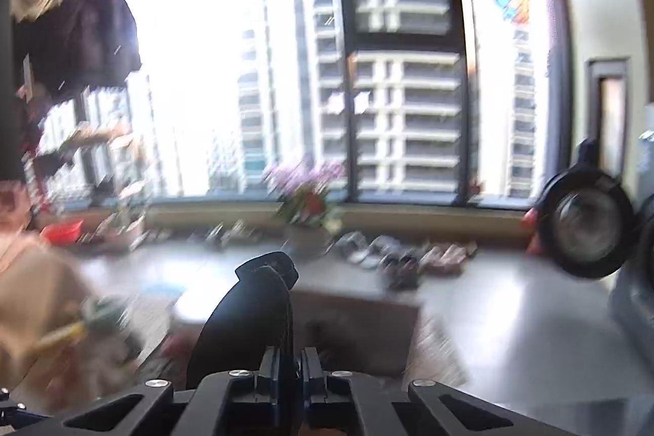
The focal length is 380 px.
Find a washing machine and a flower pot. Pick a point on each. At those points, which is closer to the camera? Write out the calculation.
Washing machine: pixel (594, 233), depth ~ 124.2 cm
Flower pot: pixel (304, 240), depth ~ 206.5 cm
Compare the depths: 124.2 < 206.5
Closer: washing machine
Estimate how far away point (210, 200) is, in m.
2.51
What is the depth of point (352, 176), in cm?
225.0
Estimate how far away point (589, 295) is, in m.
1.44
